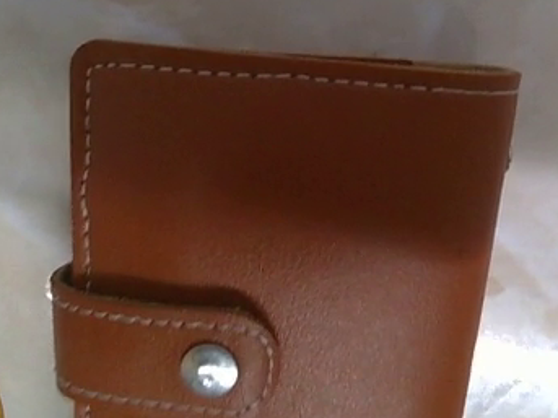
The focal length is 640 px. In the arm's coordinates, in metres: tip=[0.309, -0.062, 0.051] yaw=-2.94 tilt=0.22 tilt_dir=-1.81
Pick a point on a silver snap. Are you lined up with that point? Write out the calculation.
Silver snap: at (210, 371)
Going straight down, the gripper lands at: (296, 340)
Offset right in the picture ≈ -0.014 m
Offset up in the picture ≈ -0.004 m
Picture right, in the arm's axes = (cos(yaw), sin(yaw)) = (cos(-2.94), sin(-2.94)) = (-0.980, -0.200)
Picture up, in the arm's axes = (-sin(yaw), cos(yaw)) = (0.200, -0.980)
Move = offset right × picture right + offset up × picture up = -0.014 × (-0.980, -0.200) + (-0.004) × (0.200, -0.980) = (0.013, 0.007) m
Target = tip + move = (0.309, -0.062) + (0.013, 0.007) = (0.322, -0.055) m
Distance to move = √(0.013² + 0.007²) = 0.015 m
Lined up (within 0.02 m)? 0.015 < 0.02, so yes
